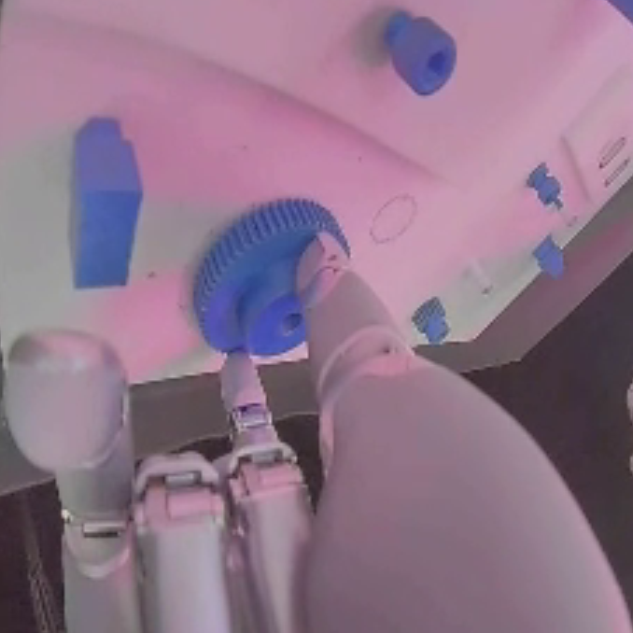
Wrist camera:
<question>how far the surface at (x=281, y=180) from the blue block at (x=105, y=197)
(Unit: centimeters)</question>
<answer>About 6.4 centimetres.</answer>
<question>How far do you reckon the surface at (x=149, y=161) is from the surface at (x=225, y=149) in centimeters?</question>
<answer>About 2.1 centimetres.</answer>
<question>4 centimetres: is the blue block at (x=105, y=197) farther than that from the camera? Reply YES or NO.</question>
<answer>YES.</answer>
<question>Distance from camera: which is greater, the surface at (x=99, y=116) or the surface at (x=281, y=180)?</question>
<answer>The surface at (x=281, y=180).</answer>
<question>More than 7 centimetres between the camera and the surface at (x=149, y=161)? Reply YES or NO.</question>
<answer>YES.</answer>
